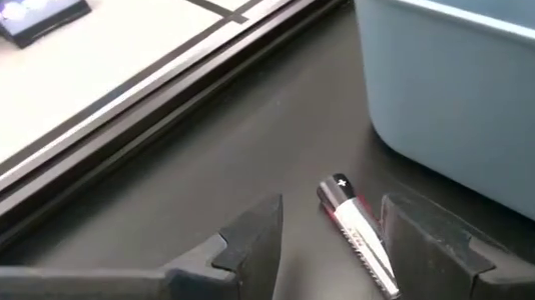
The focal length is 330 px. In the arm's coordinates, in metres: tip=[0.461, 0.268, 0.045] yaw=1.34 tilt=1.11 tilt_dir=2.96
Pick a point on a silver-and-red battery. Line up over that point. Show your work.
Silver-and-red battery: pixel (359, 233)
Where the gripper would land: (335, 249)
Error right in the image ≈ 0.009 m
Error up in the image ≈ 0.002 m
Image right, in the arm's axes = (cos(yaw), sin(yaw)) = (cos(1.34), sin(1.34)) = (0.229, 0.973)
Image up, in the arm's axes = (-sin(yaw), cos(yaw)) = (-0.973, 0.229)
Move = error right × image right + error up × image up = 0.009 × (0.229, 0.973) + 0.002 × (-0.973, 0.229) = (0.000, 0.009) m
New position = tip + move = (0.461, 0.268) + (0.000, 0.009) = (0.461, 0.277) m
Distance to move = √(0.000² + 0.009²) = 0.009 m
Already lined up (within 0.02 m)? 0.009 < 0.02, so yes
